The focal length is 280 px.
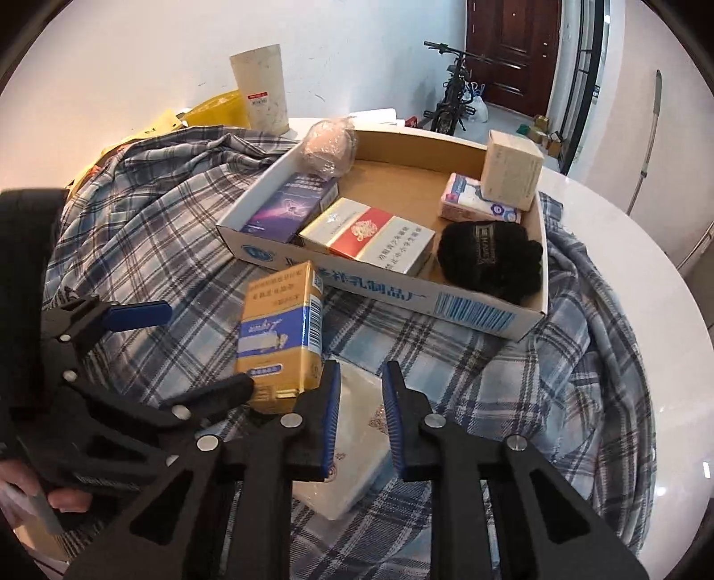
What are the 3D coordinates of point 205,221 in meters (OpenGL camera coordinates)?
(-0.166, 0.084, -0.264)

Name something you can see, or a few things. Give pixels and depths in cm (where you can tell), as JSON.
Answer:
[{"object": "white round table", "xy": [634, 250]}, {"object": "tall white tube", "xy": [261, 89], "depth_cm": 31.4}, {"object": "purple box", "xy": [290, 205], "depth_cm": 22.4}, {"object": "white packet", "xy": [353, 446], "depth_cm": 11.6}]

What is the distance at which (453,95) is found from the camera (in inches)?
65.18

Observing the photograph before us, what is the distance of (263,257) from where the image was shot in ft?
0.657

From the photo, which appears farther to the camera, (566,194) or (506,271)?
(566,194)

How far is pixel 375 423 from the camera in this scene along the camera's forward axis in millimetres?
121

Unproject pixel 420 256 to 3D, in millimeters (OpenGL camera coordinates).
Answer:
(43, 28, -181)

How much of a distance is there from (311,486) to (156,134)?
60.7cm

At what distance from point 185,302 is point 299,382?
13.9 centimetres

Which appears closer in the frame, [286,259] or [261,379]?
[261,379]

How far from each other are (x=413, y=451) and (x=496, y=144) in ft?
0.669

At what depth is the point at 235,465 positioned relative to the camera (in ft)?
0.206

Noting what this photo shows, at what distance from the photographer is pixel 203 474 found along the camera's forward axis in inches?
2.12

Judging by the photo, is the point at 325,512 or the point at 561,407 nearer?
the point at 325,512

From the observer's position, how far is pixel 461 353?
0.528 ft

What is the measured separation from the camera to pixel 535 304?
0.444 feet

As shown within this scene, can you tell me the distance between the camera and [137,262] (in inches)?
9.36

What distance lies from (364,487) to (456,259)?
0.471 feet
